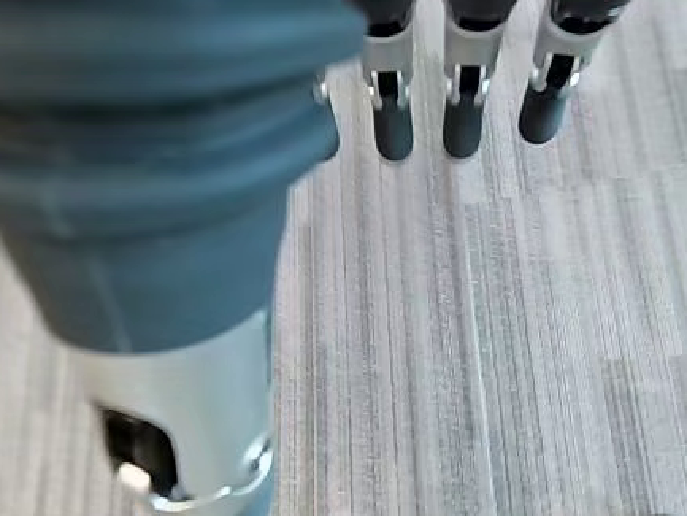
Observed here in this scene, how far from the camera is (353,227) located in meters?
0.676

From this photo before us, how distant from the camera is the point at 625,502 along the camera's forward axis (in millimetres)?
536

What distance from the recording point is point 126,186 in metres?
0.042

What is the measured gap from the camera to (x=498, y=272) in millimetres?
611

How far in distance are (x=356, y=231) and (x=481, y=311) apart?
0.640 ft

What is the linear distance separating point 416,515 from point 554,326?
27.5 cm

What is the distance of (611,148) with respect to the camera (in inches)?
23.94

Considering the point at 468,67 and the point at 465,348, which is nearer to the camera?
the point at 468,67

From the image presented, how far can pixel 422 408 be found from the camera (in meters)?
0.607

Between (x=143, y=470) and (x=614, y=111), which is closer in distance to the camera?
(x=143, y=470)

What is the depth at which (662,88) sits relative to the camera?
0.608m

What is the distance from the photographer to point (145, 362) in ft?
0.176

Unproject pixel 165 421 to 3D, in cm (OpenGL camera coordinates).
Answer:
(-2.0, -1.9, -5.9)

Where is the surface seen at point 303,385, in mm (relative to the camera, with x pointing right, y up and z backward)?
(-51, -165, -656)

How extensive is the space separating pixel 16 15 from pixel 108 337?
0.096 ft

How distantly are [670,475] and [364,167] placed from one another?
1.673ft

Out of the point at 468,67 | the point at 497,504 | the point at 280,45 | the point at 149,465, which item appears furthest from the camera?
the point at 497,504

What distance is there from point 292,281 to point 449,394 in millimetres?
253

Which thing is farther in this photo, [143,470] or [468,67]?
[468,67]

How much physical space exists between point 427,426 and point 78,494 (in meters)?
0.496

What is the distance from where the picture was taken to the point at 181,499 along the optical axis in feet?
0.230

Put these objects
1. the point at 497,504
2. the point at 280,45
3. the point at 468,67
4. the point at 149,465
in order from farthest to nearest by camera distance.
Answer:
the point at 497,504 > the point at 468,67 > the point at 149,465 > the point at 280,45

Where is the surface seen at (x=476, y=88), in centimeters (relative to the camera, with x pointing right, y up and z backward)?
(4.7, 6.0, -17.3)
